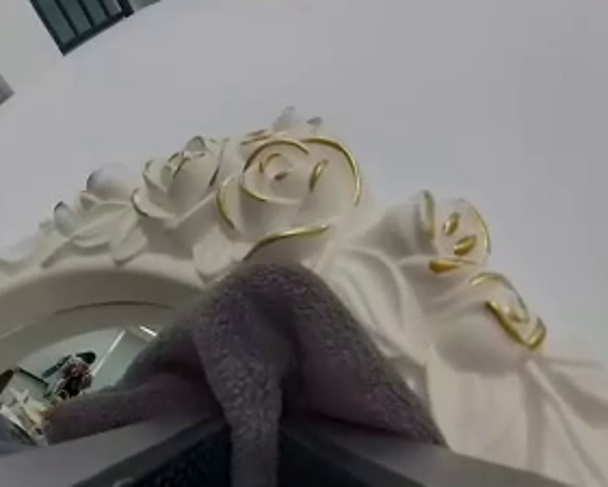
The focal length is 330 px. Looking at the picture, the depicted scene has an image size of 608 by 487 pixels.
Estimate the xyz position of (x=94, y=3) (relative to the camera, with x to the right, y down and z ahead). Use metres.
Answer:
(-1.550, -1.898, 1.889)

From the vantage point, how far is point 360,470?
0.222 ft

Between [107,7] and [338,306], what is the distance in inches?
121.45

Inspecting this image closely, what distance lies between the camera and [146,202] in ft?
0.44

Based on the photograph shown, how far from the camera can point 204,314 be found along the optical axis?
9.7cm

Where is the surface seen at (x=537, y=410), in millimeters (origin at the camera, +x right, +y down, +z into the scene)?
(57, 39, 67)

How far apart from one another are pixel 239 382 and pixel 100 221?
0.12 m

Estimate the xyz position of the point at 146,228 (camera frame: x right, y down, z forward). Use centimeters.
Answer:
(-7.1, -0.7, 13.8)

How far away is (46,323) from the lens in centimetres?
17.0

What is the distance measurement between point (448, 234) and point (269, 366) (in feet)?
0.21

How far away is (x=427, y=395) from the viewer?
77 millimetres

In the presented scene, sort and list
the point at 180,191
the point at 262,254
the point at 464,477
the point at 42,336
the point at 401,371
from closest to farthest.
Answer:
the point at 464,477 → the point at 401,371 → the point at 262,254 → the point at 180,191 → the point at 42,336

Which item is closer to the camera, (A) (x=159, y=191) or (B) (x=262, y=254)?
(B) (x=262, y=254)

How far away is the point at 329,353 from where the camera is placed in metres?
0.09

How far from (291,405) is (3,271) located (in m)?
0.20

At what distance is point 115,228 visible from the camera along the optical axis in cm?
14.3

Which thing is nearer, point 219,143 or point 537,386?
point 537,386

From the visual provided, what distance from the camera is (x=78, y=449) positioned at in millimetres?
57

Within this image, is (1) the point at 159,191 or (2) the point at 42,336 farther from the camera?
(2) the point at 42,336

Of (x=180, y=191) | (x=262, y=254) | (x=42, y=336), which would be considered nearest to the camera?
(x=262, y=254)

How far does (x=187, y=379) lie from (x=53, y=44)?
259.1cm

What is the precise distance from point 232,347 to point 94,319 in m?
0.13

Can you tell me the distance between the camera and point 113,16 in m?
2.05
